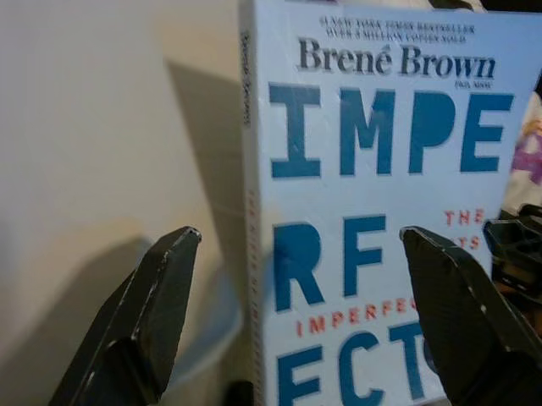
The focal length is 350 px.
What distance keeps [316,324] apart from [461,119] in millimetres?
127

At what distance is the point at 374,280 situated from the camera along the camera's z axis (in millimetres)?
179

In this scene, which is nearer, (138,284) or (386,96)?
(138,284)

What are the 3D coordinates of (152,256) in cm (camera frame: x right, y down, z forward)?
(-2.9, 1.3, 8.3)

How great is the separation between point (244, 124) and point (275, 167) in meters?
0.023

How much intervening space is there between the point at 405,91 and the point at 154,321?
0.146 m

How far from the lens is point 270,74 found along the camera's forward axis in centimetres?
13.8

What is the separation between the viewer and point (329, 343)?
0.582 feet

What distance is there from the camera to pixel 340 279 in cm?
17.2

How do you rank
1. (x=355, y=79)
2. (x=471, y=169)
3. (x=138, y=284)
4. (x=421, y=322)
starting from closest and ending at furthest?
1. (x=138, y=284)
2. (x=421, y=322)
3. (x=355, y=79)
4. (x=471, y=169)

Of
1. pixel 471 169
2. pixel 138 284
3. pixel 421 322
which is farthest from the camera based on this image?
pixel 471 169

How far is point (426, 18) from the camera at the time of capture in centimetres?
15.4

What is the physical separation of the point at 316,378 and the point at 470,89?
6.54 inches

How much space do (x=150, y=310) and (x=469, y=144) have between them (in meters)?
0.177

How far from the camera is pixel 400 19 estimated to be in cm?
15.1

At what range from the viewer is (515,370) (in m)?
0.065

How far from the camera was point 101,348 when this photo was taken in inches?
2.55

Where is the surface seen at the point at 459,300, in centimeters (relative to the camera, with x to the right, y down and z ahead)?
(4.2, 2.2, 7.9)

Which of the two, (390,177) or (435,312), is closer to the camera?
(435,312)

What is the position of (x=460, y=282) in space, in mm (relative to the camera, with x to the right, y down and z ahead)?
(42, 18, 78)

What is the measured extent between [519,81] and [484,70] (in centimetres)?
2.5

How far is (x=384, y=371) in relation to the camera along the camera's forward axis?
0.192 metres

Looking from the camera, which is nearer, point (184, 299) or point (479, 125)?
point (184, 299)
